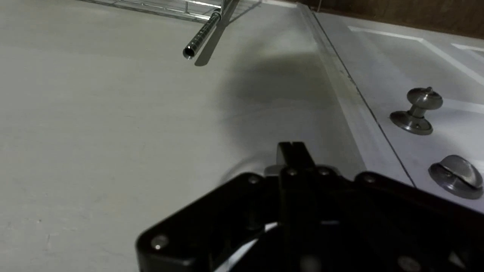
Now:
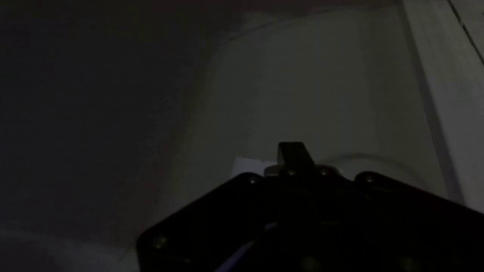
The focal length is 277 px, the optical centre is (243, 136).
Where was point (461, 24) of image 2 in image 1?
[377, 123]
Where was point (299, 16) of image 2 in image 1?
[266, 102]
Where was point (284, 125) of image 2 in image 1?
hidden
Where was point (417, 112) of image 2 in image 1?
hidden
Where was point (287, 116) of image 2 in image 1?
hidden
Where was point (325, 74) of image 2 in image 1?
hidden
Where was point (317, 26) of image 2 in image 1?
[281, 112]
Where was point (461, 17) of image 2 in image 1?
[376, 118]
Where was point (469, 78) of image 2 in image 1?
[388, 162]
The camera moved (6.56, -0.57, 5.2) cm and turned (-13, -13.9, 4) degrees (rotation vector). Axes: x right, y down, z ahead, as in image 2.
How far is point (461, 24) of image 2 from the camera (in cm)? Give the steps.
Match in image 1: (377, 123)
Lens distortion: small
Corrected for the turn = (377, 123) rotated by (13, 13.9, -4) degrees = (479, 35)
Disparity in x = 479 − 461 = 18 px
Pixels from centre = 479 − 243 = 236 px
Depth = (focal length × move right − pixels from centre × move ahead) / disparity = (277 × 6.56 − 236 × 5.2) / 18 = (1817.12 − 1227.2) / 18 = 589.92 / 18 = 32.8 cm
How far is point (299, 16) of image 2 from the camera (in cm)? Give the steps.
Match in image 1: (266, 102)
Lens distortion: small
Corrected for the turn = (266, 102) rotated by (13, 13.9, -4) degrees = (335, 27)
Disparity in x = 335 − 299 = 36 px
Pixels from centre = 335 − 243 = 92 px
Depth = (focal length × move right − pixels from centre × move ahead) / disparity = (277 × 6.56 − 92 × 5.2) / 36 = (1817.12 − 478.4) / 36 = 1338.72 / 36 = 37.2 cm
